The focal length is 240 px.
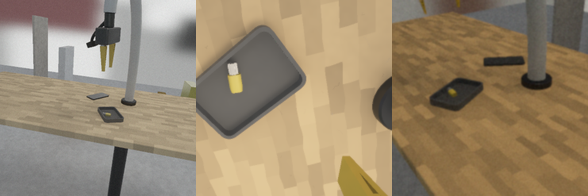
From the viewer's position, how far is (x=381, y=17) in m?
0.34

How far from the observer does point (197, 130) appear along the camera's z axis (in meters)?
0.34

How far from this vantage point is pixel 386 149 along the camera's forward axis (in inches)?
16.83

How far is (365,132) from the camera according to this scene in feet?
1.32

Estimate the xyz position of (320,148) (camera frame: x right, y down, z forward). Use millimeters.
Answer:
(40, 82, 398)

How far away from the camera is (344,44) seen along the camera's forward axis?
33.8 centimetres

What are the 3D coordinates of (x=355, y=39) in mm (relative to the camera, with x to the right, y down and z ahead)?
(77, -74, 340)

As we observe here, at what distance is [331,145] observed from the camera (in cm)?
40.1

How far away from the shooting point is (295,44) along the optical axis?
323 mm

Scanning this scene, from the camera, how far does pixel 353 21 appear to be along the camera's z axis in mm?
329

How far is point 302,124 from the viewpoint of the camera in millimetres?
373
